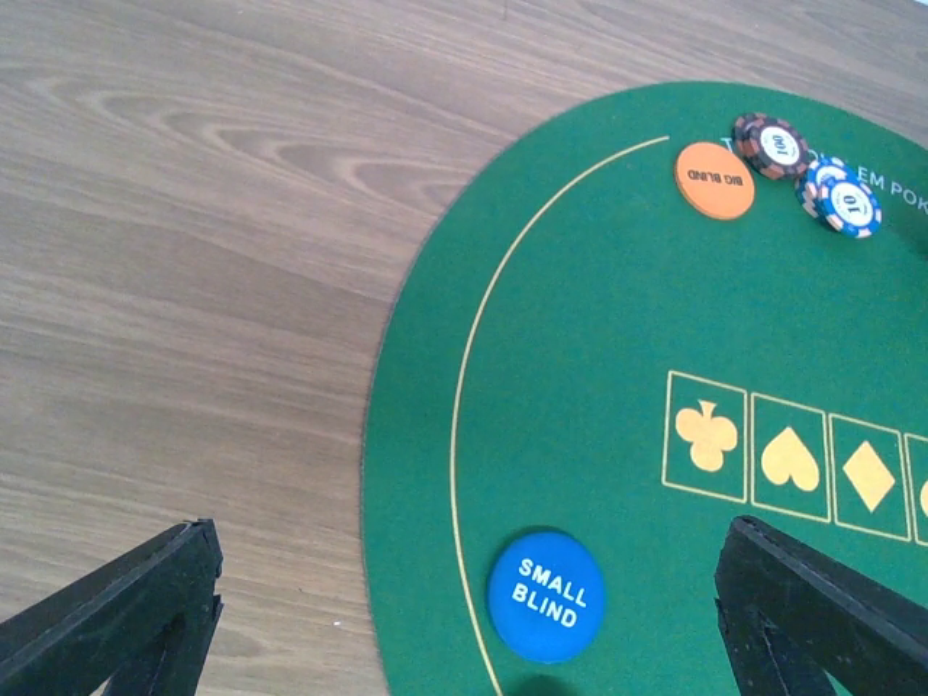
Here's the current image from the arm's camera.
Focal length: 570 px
**Question:** Suppose the orange disc and the blue chip at pixel (545, 593) trade spots. Would the orange disc then be the one farther left in the image?
(1) yes
(2) no
**Answer:** 1

**Question:** Sweeping the orange disc farther from the blue chip at pixel (545, 593): fingers go on which side of the orange disc, right or left, in the camera view?
(1) right
(2) left
**Answer:** 2

